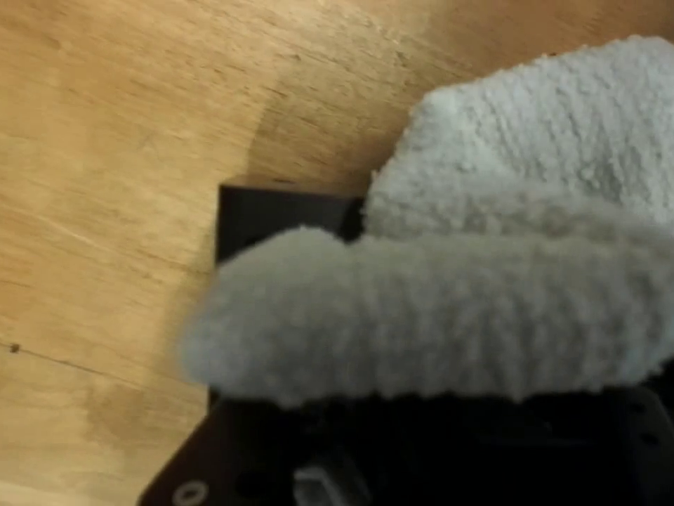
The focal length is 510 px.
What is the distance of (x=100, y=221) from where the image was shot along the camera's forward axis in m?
0.267

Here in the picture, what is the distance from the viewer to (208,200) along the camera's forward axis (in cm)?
26.8

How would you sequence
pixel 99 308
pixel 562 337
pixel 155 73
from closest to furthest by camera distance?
1. pixel 562 337
2. pixel 155 73
3. pixel 99 308

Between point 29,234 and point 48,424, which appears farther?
point 48,424

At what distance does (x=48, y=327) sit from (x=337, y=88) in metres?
0.194

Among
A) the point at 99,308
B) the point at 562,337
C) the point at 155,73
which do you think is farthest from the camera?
the point at 99,308

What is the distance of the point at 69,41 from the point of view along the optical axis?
0.247 meters

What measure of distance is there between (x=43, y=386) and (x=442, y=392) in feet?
0.858

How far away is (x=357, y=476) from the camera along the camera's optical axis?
10.9 cm

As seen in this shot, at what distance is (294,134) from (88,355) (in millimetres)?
161

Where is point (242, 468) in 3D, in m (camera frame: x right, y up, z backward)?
(-0.016, -0.036, -0.088)

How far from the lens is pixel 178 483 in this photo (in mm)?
84

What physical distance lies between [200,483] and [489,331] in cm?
5.6

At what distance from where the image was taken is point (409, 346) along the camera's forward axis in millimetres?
97

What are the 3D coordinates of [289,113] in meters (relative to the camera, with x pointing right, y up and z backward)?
(-0.023, 0.070, -0.261)

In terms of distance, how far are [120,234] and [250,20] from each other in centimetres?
12.4

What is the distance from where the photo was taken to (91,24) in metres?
0.246

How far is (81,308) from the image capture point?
0.277 m

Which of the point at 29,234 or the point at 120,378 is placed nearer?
the point at 29,234

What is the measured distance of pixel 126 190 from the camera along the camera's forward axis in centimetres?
26.4

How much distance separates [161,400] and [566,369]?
0.249m

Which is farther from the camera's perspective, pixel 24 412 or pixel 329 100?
pixel 24 412

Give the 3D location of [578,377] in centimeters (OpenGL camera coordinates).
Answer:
(4.6, -2.4, -9.5)
